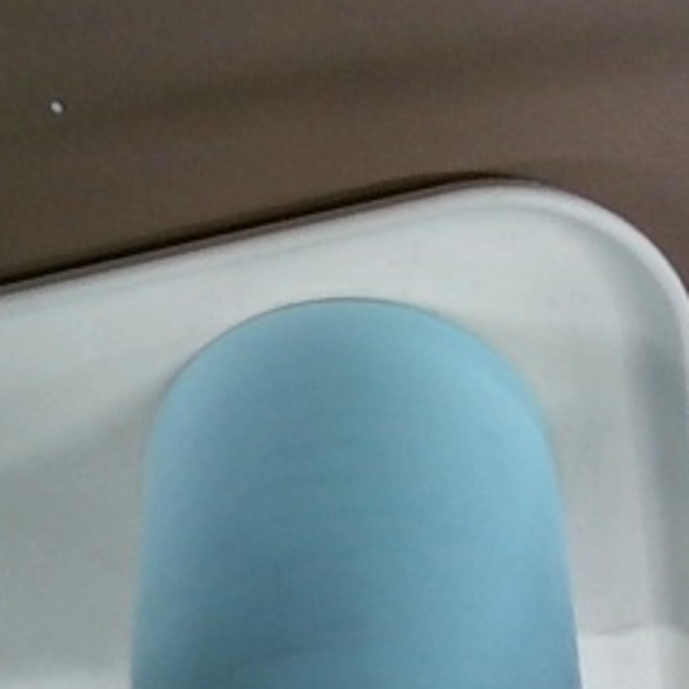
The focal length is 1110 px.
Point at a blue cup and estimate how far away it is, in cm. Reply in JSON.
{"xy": [355, 667], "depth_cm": 12.2}
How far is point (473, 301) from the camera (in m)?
0.183
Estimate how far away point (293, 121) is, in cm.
16.7
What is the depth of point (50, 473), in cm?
19.1
